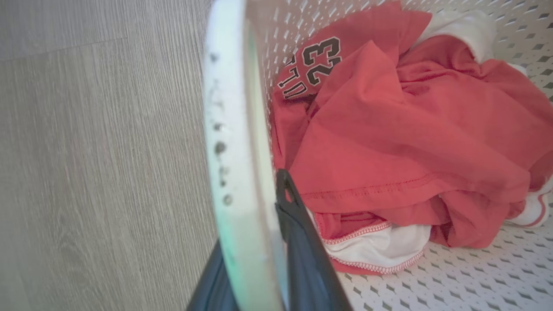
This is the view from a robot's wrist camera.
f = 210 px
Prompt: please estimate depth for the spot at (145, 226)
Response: 24cm.

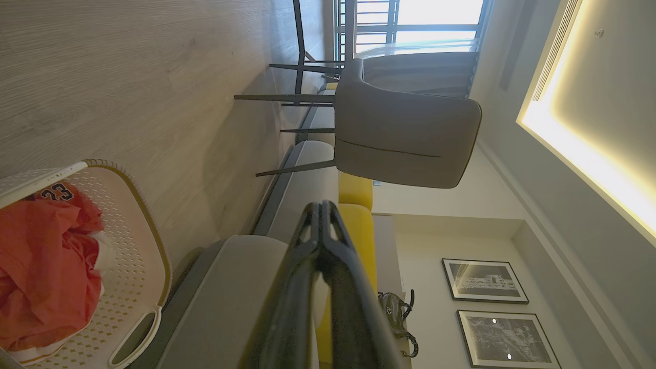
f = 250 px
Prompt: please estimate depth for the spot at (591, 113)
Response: 187cm.

